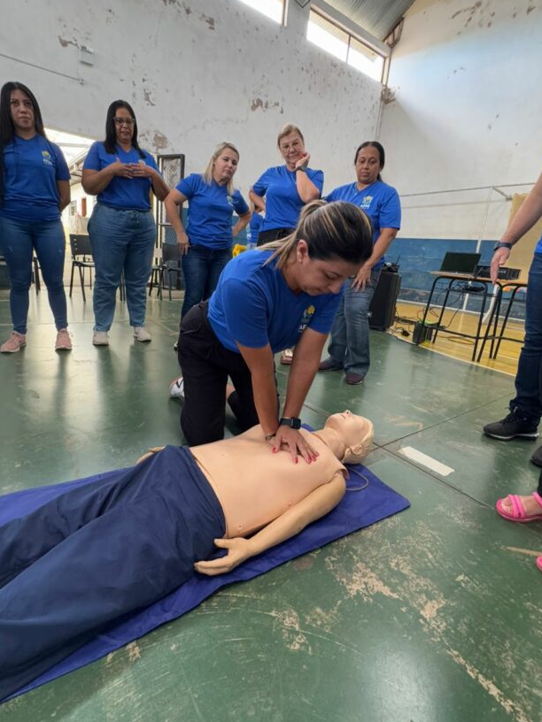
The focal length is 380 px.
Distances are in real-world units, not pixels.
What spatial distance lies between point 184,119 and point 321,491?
647cm

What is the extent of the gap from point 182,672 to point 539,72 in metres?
8.94

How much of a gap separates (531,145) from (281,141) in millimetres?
6219

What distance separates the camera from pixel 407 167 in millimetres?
8202

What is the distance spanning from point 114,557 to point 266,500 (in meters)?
0.39

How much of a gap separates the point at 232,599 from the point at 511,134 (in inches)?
332

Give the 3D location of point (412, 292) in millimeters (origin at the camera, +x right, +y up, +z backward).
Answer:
(3076, 1523, -8188)

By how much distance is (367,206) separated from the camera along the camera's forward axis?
8.04 feet

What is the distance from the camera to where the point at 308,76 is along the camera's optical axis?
23.2 ft

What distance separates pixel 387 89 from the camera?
8.44m

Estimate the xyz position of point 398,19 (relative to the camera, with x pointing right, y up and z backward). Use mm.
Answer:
(2781, 7496, -7953)

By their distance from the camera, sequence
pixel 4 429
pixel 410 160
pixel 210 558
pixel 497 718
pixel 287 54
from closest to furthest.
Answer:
pixel 497 718 < pixel 210 558 < pixel 4 429 < pixel 287 54 < pixel 410 160

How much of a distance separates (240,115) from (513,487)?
22.9 ft

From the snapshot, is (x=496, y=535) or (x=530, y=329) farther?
(x=530, y=329)

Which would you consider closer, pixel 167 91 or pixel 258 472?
pixel 258 472

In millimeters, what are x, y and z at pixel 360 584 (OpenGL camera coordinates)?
(233, -582, -1018)

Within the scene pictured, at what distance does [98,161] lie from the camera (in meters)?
2.49

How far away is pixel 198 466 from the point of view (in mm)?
1034

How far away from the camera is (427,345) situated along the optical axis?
13.6 ft

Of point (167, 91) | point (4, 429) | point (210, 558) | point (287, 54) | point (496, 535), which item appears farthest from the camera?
point (287, 54)

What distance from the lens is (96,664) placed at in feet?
2.53

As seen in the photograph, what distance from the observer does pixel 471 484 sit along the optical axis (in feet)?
5.08

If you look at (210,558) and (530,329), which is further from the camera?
(530,329)
